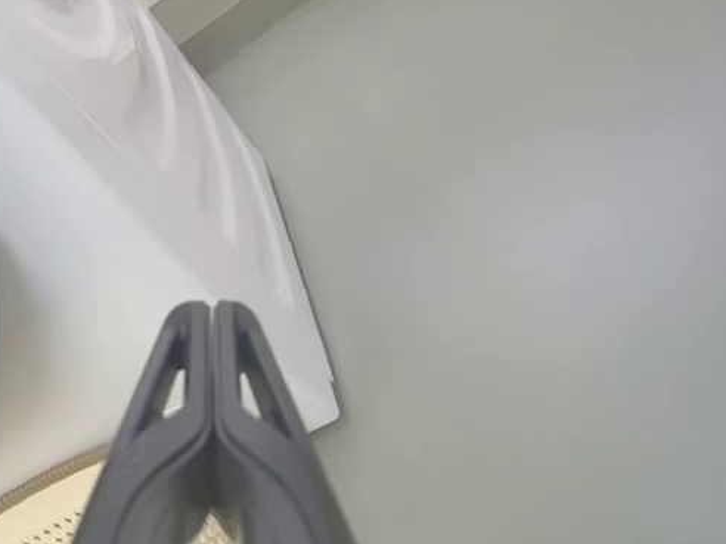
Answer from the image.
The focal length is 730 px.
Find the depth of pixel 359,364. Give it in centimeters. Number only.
70.7
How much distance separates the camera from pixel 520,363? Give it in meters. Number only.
0.632
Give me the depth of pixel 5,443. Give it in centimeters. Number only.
55.5
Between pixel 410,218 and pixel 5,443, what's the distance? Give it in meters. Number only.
0.468
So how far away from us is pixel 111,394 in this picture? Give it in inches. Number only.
21.5
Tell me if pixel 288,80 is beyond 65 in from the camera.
No
